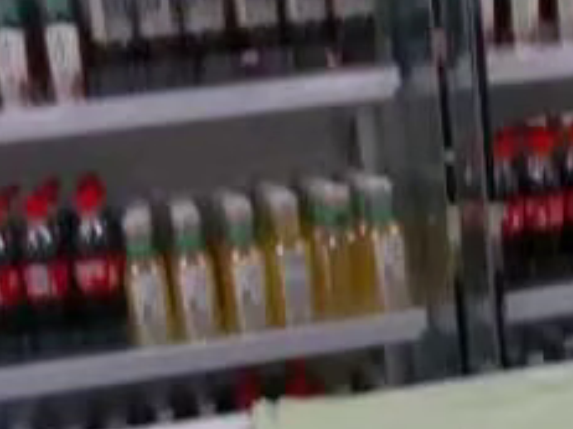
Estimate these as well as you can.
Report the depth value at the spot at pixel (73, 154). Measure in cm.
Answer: 114.7
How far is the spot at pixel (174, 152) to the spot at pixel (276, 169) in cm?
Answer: 15.1
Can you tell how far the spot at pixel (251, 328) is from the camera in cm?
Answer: 95.8
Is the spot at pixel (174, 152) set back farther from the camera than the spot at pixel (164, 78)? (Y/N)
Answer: Y
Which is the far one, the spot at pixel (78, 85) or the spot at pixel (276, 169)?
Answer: spot at pixel (276, 169)
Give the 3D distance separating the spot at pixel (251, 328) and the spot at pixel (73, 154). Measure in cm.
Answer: 38.9
